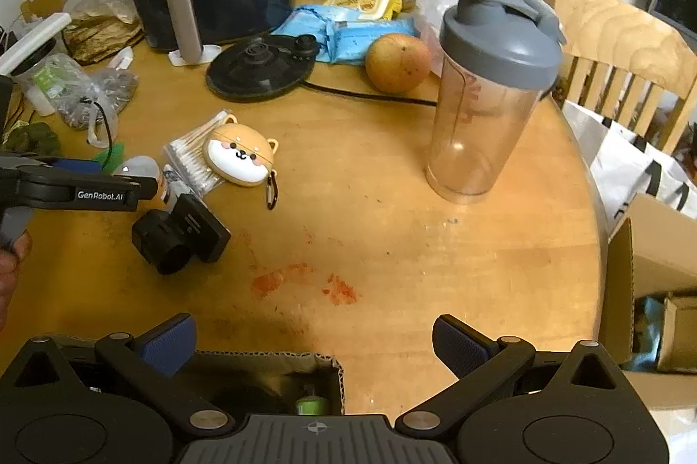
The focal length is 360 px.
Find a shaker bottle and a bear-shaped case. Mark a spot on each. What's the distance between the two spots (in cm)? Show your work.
Shaker bottle: pixel (501, 37), depth ≈ 18.5 cm
Bear-shaped case: pixel (237, 152), depth ≈ 31.9 cm
Difference across the image ≈ 19.6 cm
Depth difference = 31.9 − 18.5 = 13.4 cm
Total distance = √(difference across the image² + depth difference²) = √(19.6² + 13.4²) = 23.7 cm
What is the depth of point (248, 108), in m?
0.42
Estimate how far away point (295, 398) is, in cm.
24.7
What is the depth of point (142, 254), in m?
0.30
